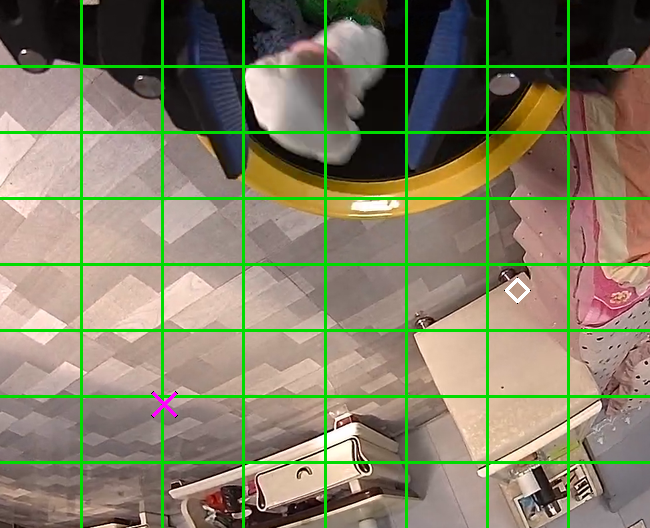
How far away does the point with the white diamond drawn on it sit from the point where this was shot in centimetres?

129.8

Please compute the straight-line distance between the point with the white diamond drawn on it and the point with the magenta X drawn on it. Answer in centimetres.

136.8

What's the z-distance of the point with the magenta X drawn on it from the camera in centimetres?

144.5

